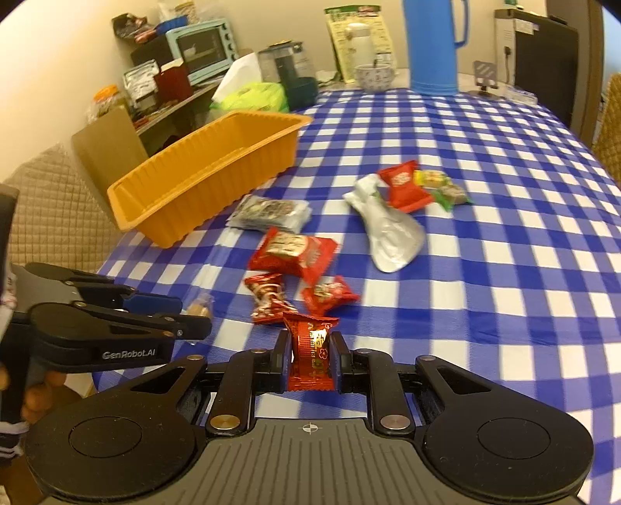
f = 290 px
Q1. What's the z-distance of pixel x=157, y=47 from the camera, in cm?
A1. ~82.7 centimetres

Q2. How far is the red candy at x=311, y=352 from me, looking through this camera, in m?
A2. ~0.134 metres

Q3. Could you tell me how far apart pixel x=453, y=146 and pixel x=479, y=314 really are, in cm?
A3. ~29.0 centimetres

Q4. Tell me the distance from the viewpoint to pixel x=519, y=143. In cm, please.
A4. ~35.5 centimetres

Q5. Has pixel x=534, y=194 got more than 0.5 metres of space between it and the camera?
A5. No

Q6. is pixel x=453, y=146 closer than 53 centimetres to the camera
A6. Yes

